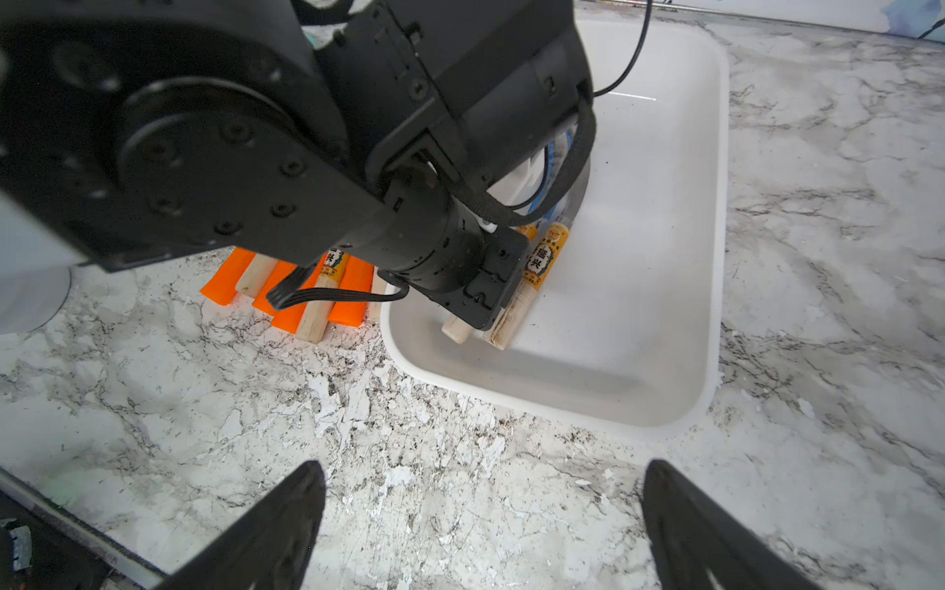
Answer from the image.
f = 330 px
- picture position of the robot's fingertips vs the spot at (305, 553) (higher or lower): higher
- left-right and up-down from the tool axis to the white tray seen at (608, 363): right 11.9 centimeters; down 9.9 centimeters
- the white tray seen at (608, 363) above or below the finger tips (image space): above
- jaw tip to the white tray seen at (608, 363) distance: 23.7 centimeters
